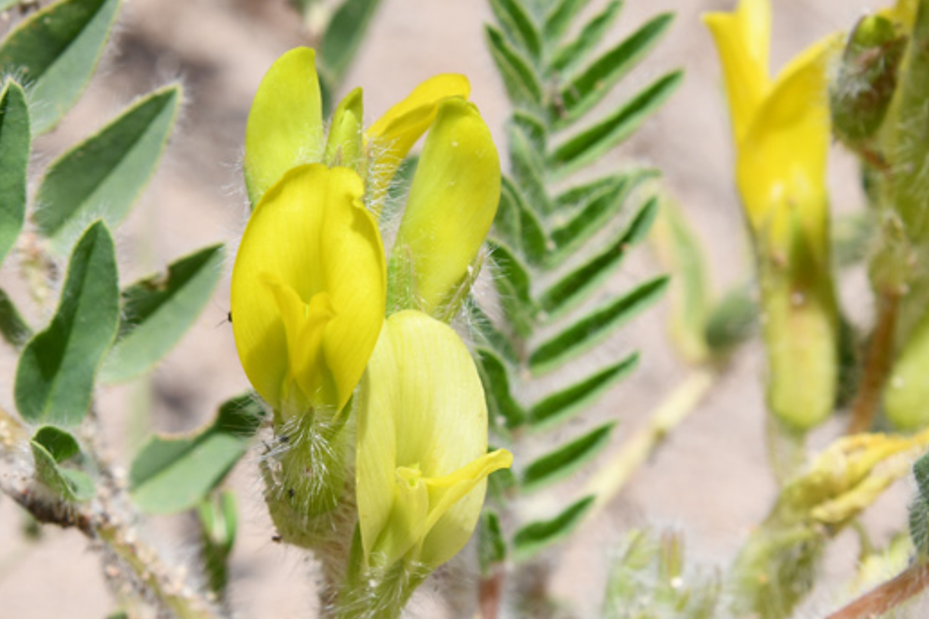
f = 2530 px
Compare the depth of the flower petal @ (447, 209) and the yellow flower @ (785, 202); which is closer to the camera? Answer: The flower petal
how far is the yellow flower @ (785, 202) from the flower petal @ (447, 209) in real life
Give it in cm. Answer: Approx. 3.1cm
